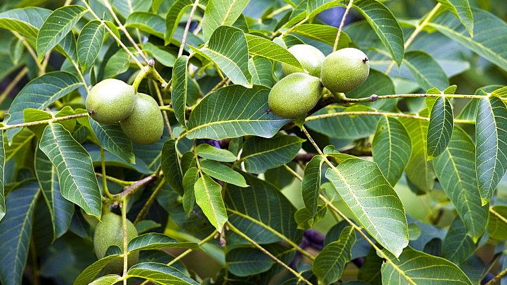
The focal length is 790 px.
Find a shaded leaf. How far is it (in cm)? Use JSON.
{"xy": [492, 145], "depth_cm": 56.5}
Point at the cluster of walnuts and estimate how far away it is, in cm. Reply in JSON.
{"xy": [316, 79], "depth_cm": 58.3}
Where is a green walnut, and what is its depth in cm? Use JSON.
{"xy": [114, 238], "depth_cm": 60.7}
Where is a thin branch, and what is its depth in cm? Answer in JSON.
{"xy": [343, 21], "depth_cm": 61.6}
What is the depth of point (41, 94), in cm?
62.6
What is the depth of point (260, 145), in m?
0.628
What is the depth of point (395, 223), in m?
0.555
